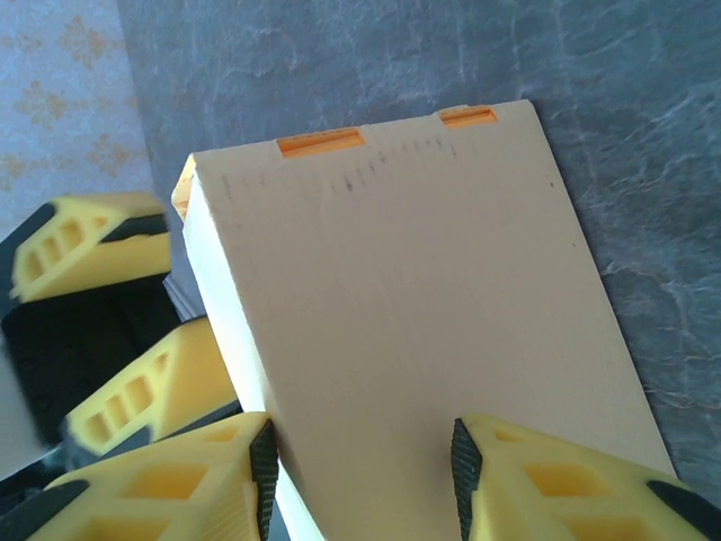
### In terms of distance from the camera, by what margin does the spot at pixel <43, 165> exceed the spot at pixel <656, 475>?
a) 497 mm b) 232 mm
a)

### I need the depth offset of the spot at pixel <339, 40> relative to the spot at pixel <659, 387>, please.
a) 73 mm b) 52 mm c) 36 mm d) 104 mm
a)

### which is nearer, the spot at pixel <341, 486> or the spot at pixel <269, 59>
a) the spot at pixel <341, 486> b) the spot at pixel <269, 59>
a)

